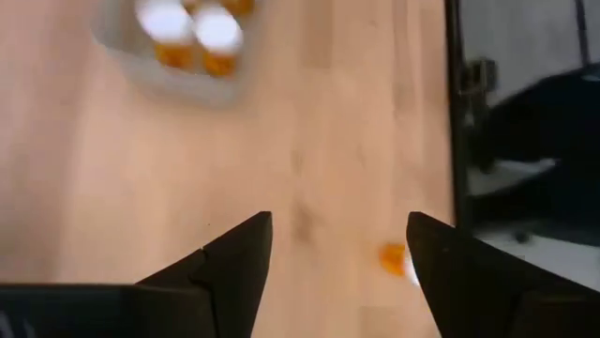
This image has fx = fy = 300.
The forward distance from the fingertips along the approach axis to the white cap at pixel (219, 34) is 246 mm.
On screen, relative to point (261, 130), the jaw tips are lower.
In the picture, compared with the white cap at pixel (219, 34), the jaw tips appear lower.
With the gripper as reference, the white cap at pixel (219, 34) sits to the left.
